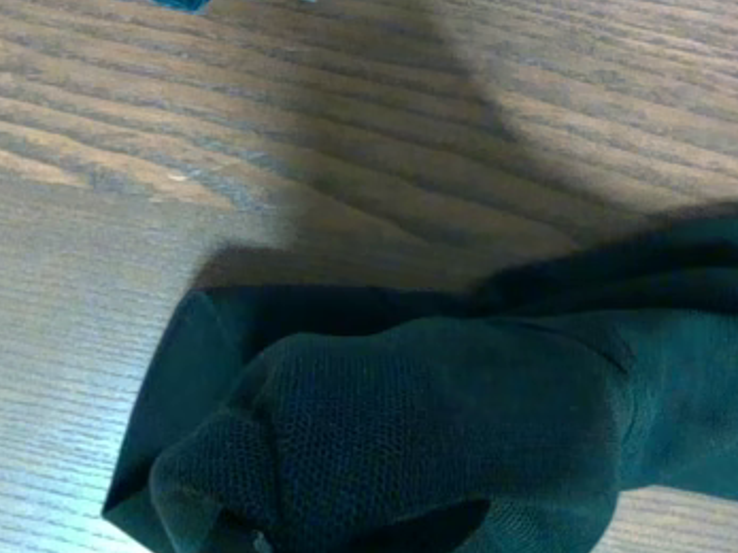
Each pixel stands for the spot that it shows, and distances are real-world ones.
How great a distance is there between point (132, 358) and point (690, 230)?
0.234m

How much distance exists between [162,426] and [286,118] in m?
0.133

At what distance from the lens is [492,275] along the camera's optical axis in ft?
0.945

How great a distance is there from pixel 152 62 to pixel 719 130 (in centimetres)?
23.6

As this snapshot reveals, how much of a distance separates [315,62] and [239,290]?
0.322 ft

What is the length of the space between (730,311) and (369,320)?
0.143 m

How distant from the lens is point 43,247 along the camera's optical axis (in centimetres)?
26.9

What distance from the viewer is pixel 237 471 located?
0.085m

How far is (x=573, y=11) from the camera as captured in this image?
29.2cm

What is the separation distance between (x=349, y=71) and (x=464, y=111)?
0.050 m

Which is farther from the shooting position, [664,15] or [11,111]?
[664,15]

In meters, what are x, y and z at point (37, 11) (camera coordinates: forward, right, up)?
(0.269, -0.136, 0.109)

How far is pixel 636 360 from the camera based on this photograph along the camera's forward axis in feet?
0.855

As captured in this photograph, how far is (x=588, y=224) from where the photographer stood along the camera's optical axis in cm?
29.2

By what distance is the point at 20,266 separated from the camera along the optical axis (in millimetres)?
268

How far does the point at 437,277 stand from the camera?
11.25 inches

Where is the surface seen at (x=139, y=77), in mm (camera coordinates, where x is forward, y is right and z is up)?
(273, -94, 81)

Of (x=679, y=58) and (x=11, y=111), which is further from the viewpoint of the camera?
(x=679, y=58)

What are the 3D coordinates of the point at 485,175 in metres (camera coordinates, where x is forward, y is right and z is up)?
(0.288, 0.047, 0.041)

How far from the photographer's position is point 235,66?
277 millimetres
